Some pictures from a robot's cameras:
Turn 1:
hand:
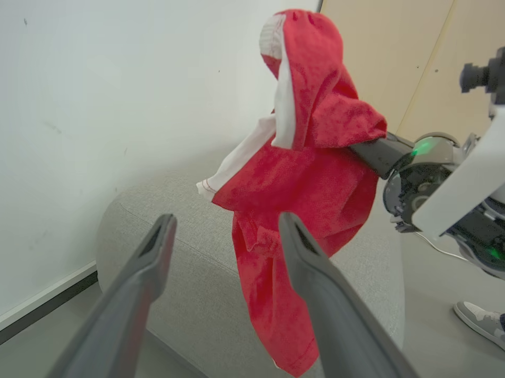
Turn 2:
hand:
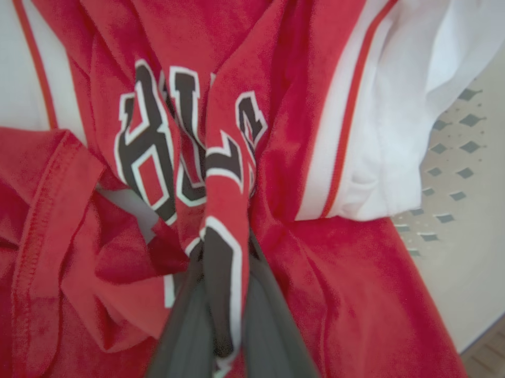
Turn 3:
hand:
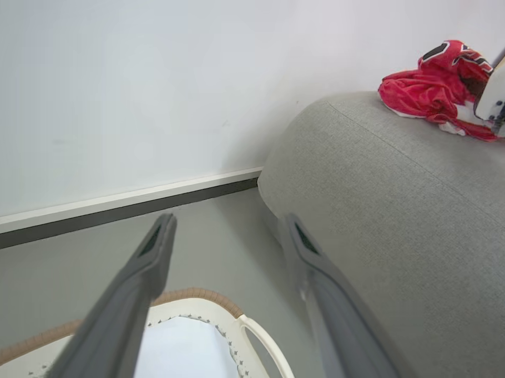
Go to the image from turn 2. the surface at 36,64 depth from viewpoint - 10 cm.
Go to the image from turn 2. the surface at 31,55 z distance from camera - 10 cm.
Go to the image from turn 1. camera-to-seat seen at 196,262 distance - 40 cm.
